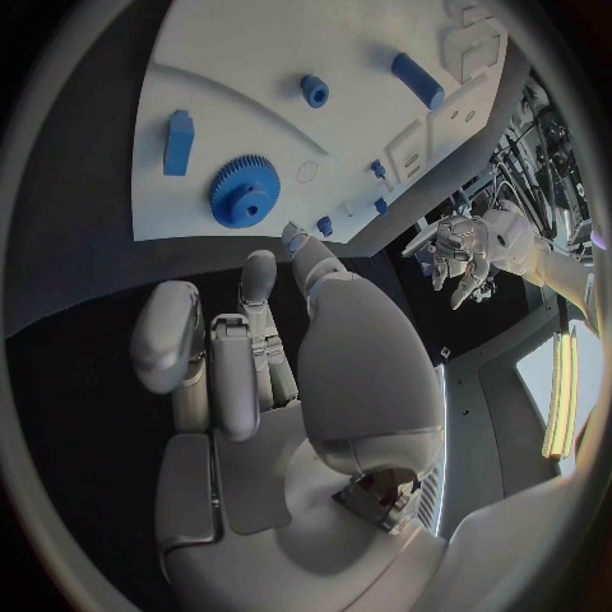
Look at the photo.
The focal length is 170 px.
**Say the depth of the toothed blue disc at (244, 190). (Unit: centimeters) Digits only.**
11.0

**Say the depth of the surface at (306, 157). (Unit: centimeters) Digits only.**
13.4

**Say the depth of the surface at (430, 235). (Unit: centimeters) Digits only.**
123.6

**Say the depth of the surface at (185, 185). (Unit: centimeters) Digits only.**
9.7

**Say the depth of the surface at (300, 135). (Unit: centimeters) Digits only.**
11.1

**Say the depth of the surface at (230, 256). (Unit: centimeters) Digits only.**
21.2

